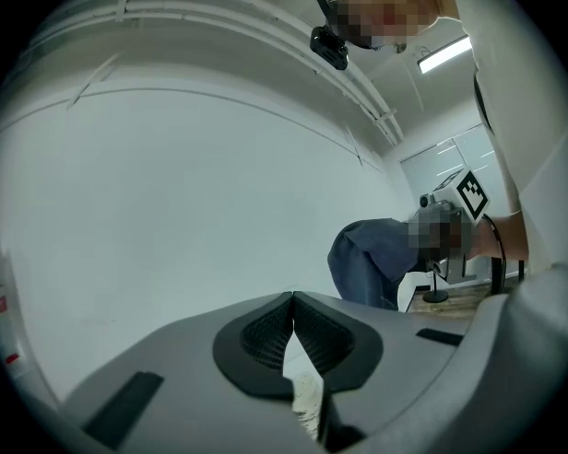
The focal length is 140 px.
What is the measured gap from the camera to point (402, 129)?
1731 millimetres

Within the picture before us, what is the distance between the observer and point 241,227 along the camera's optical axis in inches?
21.23

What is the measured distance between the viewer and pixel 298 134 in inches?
35.96

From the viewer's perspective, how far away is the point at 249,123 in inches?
27.69

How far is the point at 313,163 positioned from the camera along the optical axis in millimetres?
898

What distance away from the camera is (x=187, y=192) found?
1.502 ft

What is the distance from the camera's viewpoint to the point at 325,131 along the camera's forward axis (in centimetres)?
115.6

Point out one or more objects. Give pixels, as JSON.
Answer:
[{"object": "cup", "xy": [305, 399]}]

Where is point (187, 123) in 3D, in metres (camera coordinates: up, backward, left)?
(0.496, -0.500, 0.467)

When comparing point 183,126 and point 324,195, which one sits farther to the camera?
point 324,195

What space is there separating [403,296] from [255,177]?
1928 millimetres

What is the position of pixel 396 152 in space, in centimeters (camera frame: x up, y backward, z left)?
(137.4, -193.3, -206.5)

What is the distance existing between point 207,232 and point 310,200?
56.0cm

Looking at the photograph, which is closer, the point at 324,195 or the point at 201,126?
the point at 201,126

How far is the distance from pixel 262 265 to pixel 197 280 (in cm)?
24.3

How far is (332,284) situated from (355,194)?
791 millimetres

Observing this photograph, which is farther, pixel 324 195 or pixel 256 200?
pixel 324 195

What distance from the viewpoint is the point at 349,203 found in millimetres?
1002
